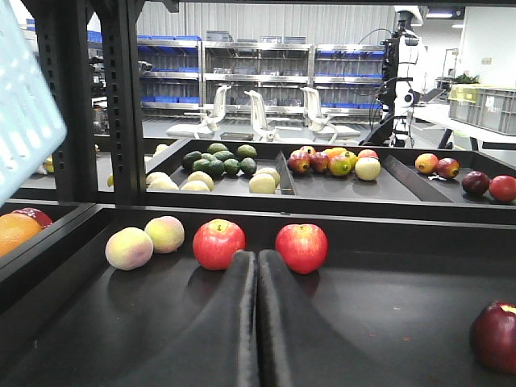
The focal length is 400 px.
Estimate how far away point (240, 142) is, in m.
1.63
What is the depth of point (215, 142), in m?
1.62
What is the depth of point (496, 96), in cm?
204.3
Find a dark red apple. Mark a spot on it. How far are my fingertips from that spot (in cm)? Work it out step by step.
Where the fingertips would meet: at (256, 279), depth ≈ 12.0 cm
Dark red apple: at (493, 330), depth ≈ 48.5 cm
Forward = object depth − fingertip depth = 48.5 − 12.0 = 36.5 cm
Right of the fingertips ≈ 28.7 cm
Down from the fingertips ≈ 15.1 cm
Total distance = √(forward² + right² + down²) = √(36.5² + 28.7² + 15.1²) = 48.8 cm
